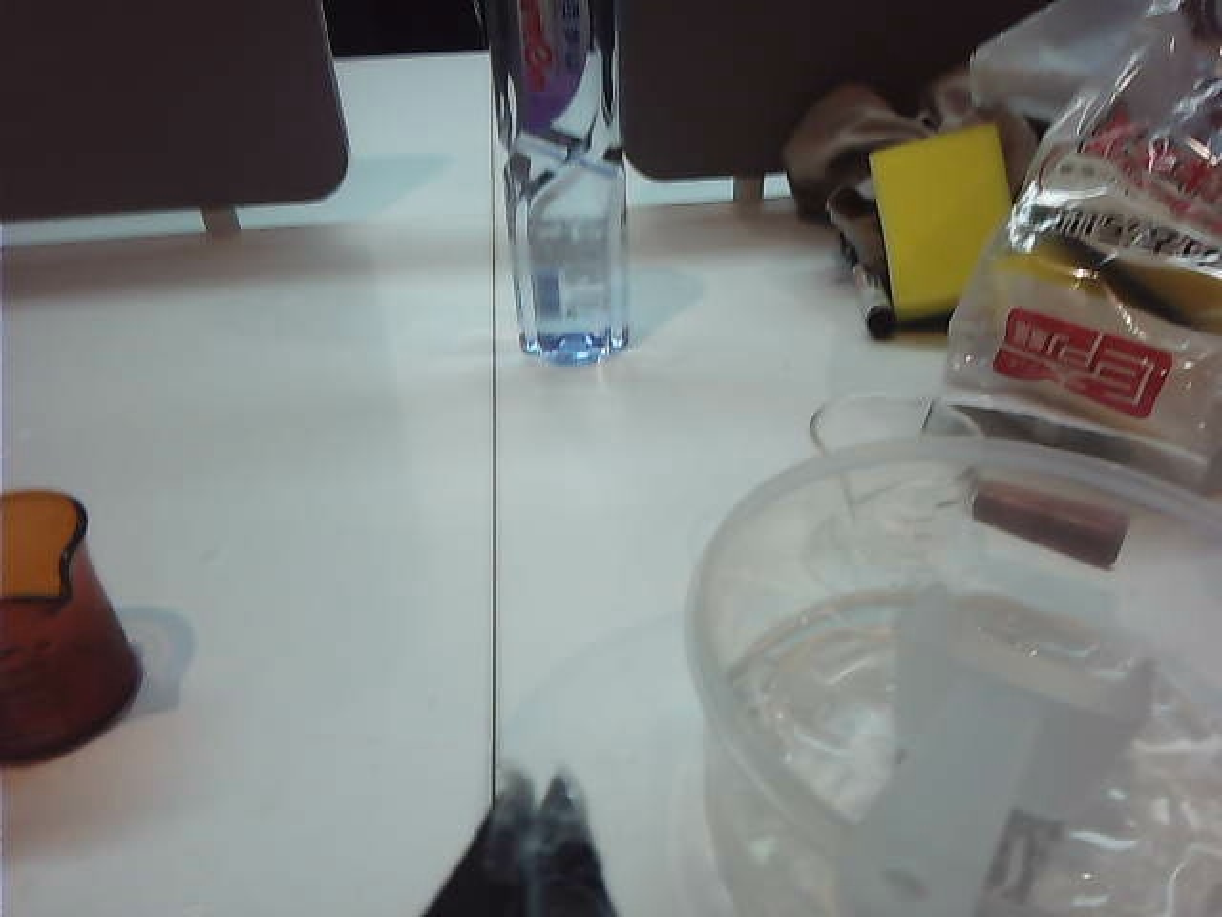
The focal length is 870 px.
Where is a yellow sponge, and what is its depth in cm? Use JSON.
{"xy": [940, 186], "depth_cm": 48.0}
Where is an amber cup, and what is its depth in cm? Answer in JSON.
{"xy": [69, 667], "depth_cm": 25.6}
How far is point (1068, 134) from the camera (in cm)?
40.3
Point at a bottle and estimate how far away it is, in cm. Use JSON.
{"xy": [554, 46], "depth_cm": 37.8}
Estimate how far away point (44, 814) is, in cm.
24.8
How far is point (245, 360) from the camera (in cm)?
48.0
